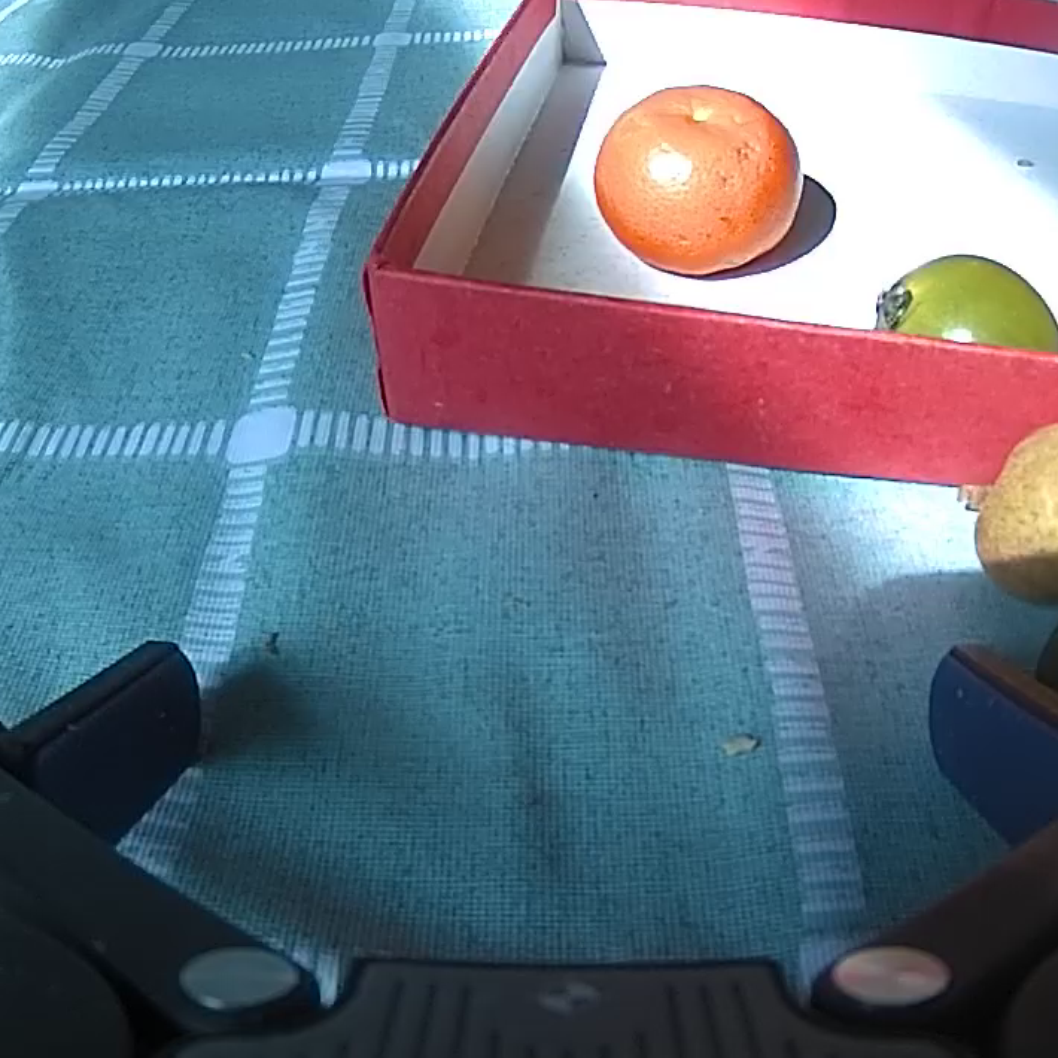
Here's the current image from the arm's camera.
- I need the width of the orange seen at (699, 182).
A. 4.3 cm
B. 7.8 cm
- A
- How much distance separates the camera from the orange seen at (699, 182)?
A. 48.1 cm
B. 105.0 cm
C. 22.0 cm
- C
